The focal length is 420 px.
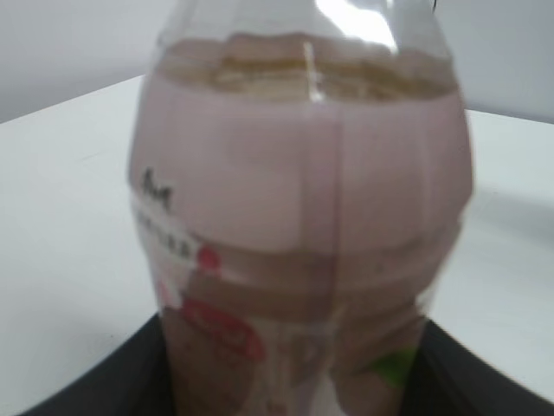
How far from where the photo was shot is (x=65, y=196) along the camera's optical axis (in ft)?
1.051

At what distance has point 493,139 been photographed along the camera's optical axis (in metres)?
0.398

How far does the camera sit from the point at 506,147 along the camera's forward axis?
384mm

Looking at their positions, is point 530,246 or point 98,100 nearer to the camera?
point 530,246

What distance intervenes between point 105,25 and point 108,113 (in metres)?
0.131

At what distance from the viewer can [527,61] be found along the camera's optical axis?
416 mm

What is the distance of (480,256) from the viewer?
0.897ft

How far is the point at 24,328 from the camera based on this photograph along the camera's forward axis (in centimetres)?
22.4

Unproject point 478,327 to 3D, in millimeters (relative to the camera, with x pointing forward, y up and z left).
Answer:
(229, -70, -106)

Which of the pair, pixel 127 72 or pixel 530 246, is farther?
pixel 127 72

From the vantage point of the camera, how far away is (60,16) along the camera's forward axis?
1.531 ft

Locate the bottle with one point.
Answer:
[302,235]

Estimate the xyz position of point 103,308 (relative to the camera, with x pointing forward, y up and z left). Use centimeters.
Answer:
(23.5, -6.2, 9.7)

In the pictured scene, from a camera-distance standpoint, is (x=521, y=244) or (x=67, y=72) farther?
(x=67, y=72)

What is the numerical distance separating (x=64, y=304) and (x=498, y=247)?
266 mm

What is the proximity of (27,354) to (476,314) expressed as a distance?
23.5cm

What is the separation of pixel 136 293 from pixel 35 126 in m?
0.260

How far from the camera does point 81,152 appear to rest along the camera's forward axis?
376 millimetres
